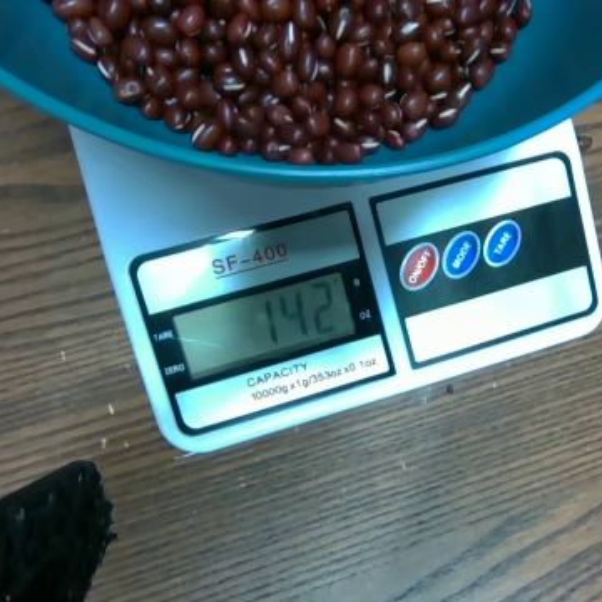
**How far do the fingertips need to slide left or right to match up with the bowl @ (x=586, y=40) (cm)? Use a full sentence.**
Taken left-right from the claw, the bowl @ (x=586, y=40) is located 4.8 cm to the right.

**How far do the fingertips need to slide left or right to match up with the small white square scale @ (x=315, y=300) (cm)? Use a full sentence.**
Taken left-right from the claw, the small white square scale @ (x=315, y=300) is located 1.8 cm to the left.

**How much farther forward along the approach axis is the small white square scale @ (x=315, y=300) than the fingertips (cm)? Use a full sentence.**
For the fingertips to be even with the small white square scale @ (x=315, y=300), the arm must advance 7.9 cm.

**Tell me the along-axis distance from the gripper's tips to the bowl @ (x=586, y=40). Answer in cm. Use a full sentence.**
Ignoring sideways offset, the bowl @ (x=586, y=40) is ahead of the fingertips along the approach axis by 6.4 cm.

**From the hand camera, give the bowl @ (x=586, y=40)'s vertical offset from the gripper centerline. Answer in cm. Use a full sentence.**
The TCP, moving up or down in the tool frame to center on the bowl @ (x=586, y=40), needs to go 7.2 cm up.

